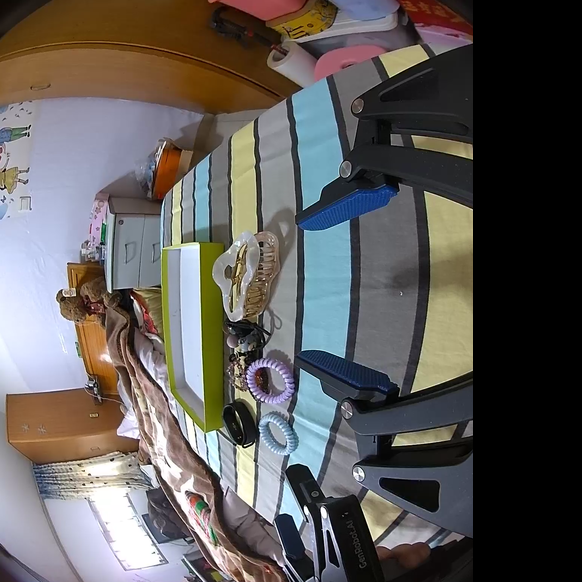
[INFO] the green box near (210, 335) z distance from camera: 28.5cm
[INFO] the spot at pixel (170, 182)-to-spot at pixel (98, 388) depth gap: 66.3cm
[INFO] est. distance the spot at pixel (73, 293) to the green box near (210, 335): 123.0cm
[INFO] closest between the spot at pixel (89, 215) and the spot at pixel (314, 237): The spot at pixel (314, 237)
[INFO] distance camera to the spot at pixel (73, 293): 110.8cm
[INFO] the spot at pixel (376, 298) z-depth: 13.6cm
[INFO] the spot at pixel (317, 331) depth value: 18.0cm
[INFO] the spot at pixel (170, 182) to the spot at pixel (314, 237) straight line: 117.3cm
